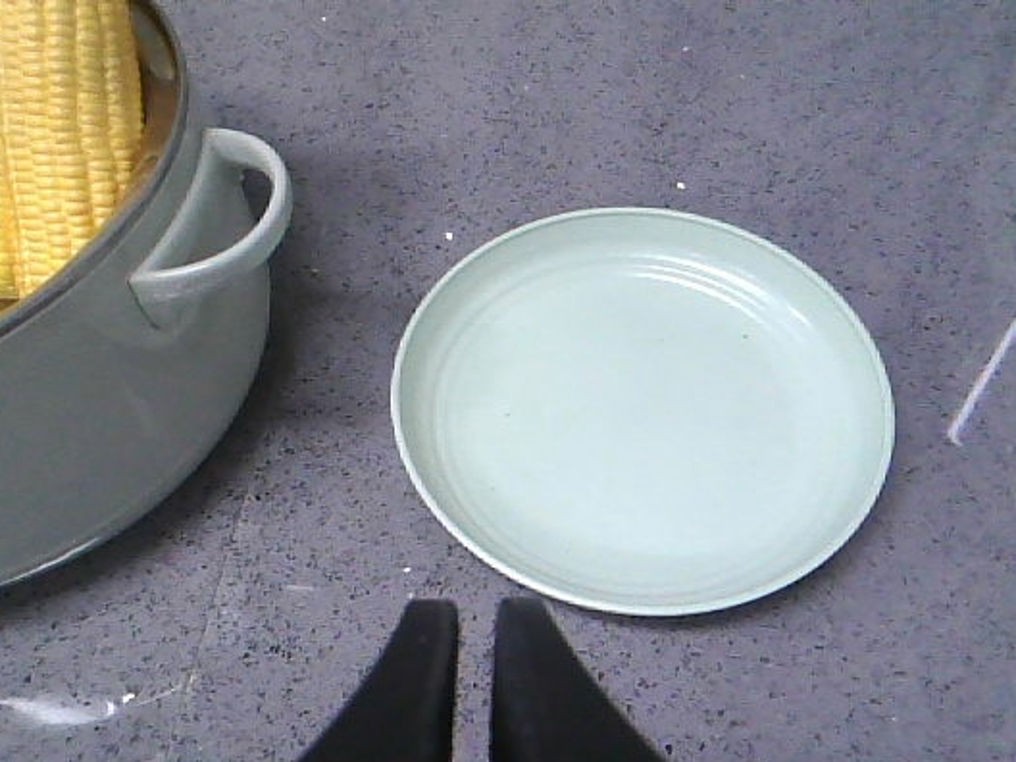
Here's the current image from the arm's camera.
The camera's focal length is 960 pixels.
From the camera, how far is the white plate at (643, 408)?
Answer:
40.2 centimetres.
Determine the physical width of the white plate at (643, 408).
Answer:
19.5 centimetres.
